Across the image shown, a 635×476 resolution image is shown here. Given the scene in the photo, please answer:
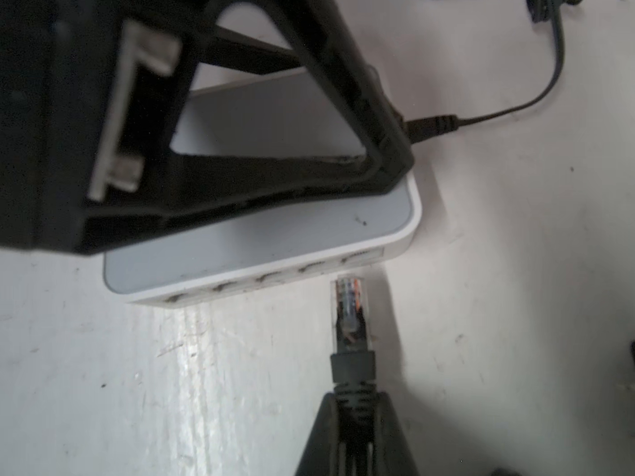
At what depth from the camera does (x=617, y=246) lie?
0.10 meters

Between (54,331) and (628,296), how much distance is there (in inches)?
8.15

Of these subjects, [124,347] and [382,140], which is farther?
[124,347]

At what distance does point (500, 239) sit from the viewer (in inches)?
4.14

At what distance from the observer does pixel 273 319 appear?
112 mm

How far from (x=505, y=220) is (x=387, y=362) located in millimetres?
66

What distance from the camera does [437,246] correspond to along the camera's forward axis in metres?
0.11

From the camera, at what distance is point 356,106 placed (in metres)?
0.07

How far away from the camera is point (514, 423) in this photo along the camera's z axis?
8.9 centimetres

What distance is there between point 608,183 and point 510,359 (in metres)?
0.08

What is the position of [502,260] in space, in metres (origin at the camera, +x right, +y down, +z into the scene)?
(0.068, 0.008, 0.103)

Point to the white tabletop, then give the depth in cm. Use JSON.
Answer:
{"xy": [533, 273], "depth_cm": 10.0}

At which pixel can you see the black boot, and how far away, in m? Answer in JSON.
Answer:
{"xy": [352, 365], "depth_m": 0.087}

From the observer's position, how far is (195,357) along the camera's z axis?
113 millimetres

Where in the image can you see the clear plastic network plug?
[349, 304]

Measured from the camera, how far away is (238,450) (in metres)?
0.10

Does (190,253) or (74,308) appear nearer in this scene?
(190,253)

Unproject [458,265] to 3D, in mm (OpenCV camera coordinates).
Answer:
(52, 10, 105)

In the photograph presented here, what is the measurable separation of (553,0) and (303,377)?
0.17 m

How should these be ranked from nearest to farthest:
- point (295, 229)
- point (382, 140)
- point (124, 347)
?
point (382, 140) < point (295, 229) < point (124, 347)
